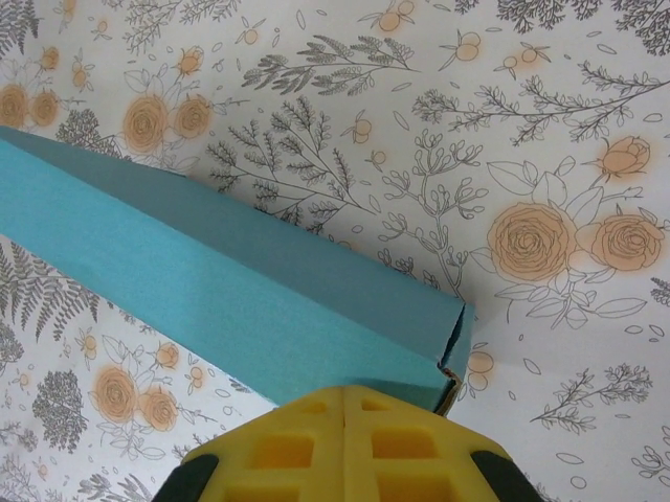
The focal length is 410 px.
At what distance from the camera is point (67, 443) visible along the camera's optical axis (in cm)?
30.9

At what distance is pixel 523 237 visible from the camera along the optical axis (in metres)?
0.20

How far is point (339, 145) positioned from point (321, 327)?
16.2cm

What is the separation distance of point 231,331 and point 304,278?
0.080 feet

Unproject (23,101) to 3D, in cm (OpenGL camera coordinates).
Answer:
(-25.8, 12.2, -33.1)

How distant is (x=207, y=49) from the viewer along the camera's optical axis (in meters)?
0.27

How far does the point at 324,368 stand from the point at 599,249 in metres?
0.16

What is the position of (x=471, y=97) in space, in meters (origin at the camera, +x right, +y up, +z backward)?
(0.069, 0.080, -0.211)

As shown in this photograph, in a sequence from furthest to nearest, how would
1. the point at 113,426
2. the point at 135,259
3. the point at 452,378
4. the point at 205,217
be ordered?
1. the point at 113,426
2. the point at 205,217
3. the point at 135,259
4. the point at 452,378

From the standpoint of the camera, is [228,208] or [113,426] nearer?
[228,208]

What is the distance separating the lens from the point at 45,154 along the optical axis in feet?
0.44

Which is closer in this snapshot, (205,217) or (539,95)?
(205,217)

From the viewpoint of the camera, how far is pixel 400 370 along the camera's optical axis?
9.0 centimetres

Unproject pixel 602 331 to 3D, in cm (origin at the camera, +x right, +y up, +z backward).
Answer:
(12.4, -3.8, -19.0)

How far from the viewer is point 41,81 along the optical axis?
1.064 feet

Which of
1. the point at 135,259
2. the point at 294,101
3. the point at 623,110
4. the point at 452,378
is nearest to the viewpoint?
the point at 452,378

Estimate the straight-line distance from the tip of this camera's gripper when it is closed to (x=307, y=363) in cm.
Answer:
1.3

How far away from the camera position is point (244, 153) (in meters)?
0.26

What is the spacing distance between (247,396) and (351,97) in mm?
192

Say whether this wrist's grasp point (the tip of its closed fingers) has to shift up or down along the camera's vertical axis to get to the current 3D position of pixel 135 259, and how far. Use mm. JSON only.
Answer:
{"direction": "up", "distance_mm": 33}

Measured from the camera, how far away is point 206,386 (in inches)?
10.45

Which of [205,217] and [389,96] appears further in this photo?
[389,96]

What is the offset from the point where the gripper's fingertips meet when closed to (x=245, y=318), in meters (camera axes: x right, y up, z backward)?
(-0.024, 0.019, -0.008)

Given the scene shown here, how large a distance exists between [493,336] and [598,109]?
12.0cm

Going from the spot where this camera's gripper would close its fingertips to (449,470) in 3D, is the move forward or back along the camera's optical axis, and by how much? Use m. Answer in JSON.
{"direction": "back", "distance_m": 0.035}

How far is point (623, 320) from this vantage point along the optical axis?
0.612ft
